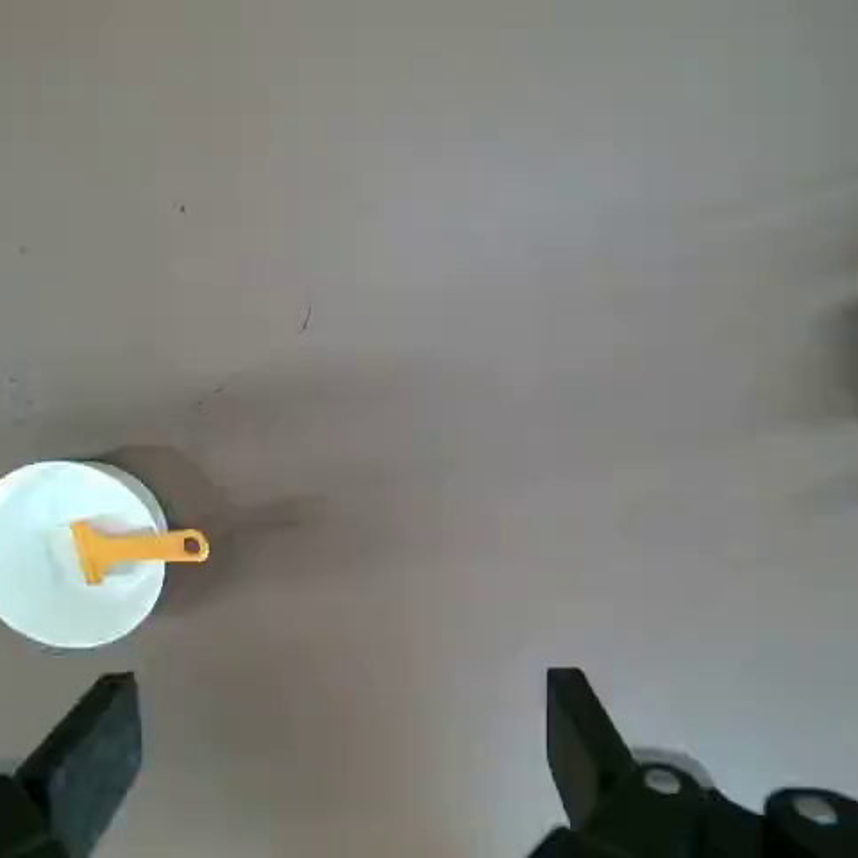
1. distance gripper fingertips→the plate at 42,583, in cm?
36.6 centimetres
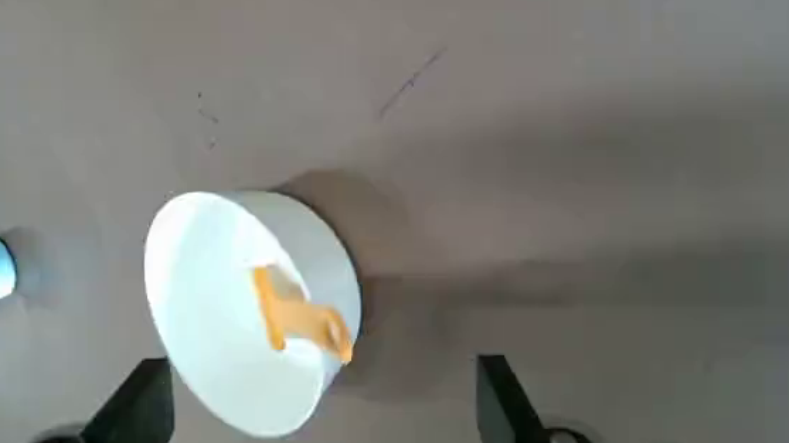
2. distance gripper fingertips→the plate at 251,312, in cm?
15.5 centimetres
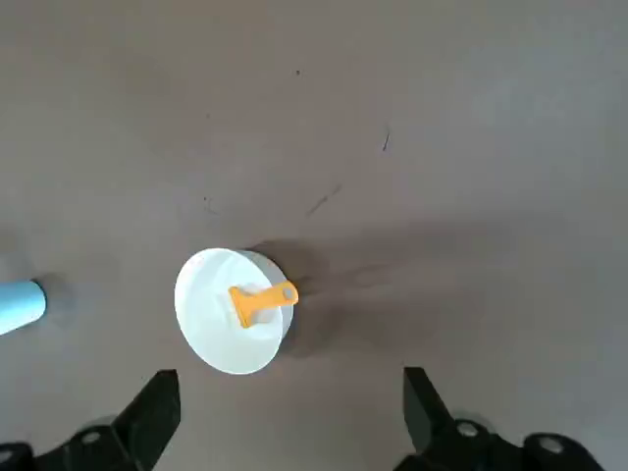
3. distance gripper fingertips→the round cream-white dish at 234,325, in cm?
24.8 centimetres
